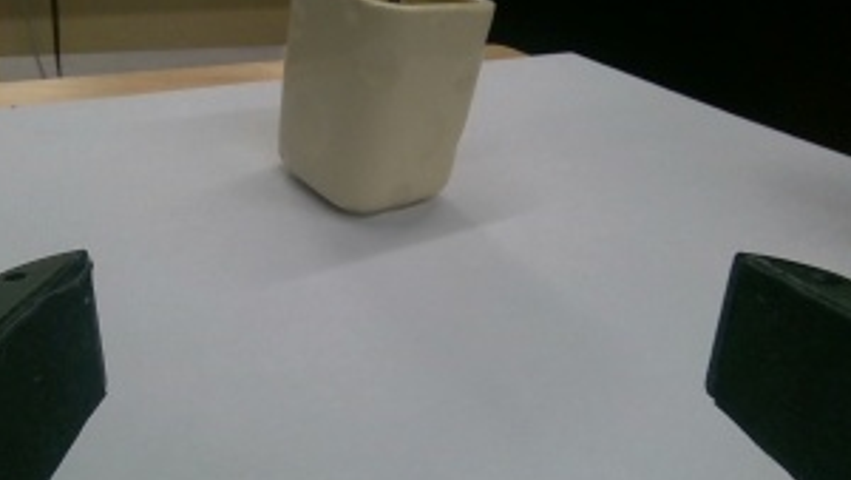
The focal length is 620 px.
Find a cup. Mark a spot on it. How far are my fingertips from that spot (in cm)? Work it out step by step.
Where the fingertips would meet: at (395, 275), depth ≈ 11.2 cm
Cup: at (384, 58), depth ≈ 27.5 cm
Forward = object depth − fingertip depth = 27.5 − 11.2 = 16.3 cm
Right of the fingertips ≈ 1.0 cm
Down from the fingertips ≈ -9.4 cm
Straight-line distance = √(forward² + right² + down²) = √(16.3² + 1.0² + (-9.4)²) = 18.8 cm
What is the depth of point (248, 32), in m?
1.706
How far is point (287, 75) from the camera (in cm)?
32.4
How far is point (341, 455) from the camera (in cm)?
20.4
